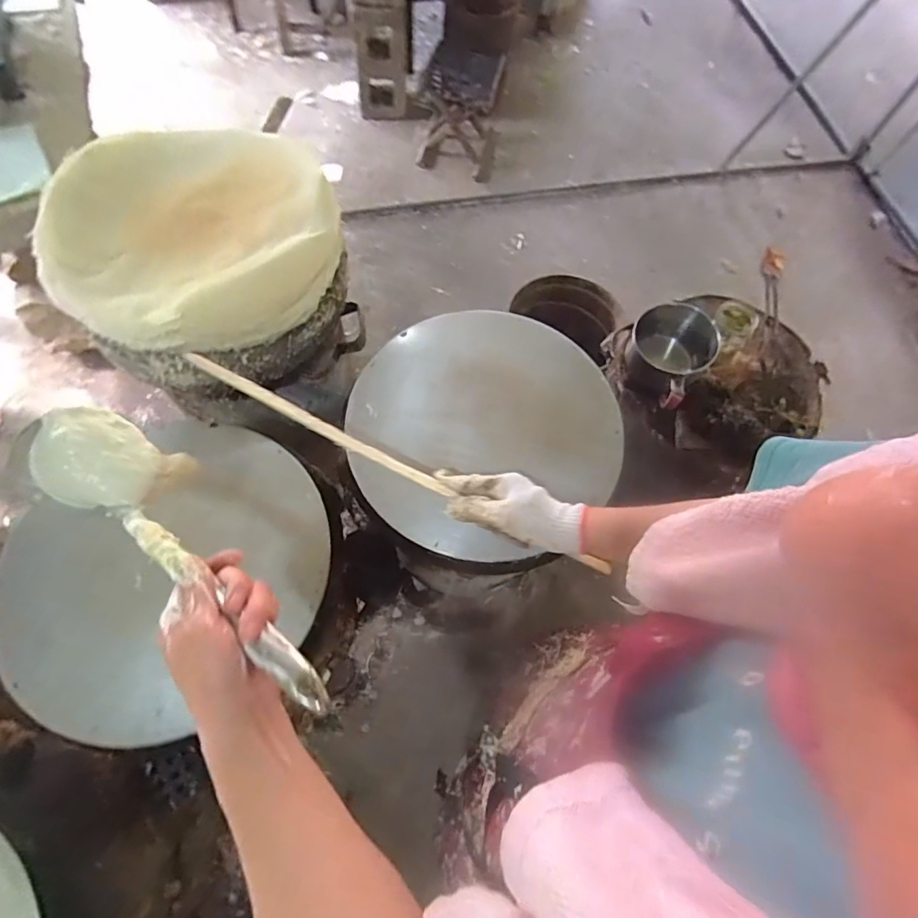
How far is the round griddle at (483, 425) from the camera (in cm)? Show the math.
Endpoints: (344, 430), (624, 430)
Real span ≈ 39.9 cm
Span in the image = 624 − 344 = 280 px
Focal length ≈ 520 px
Distance = focal length × real span / span in the image = 520 × 39.9 / 280 = 74.1 cm
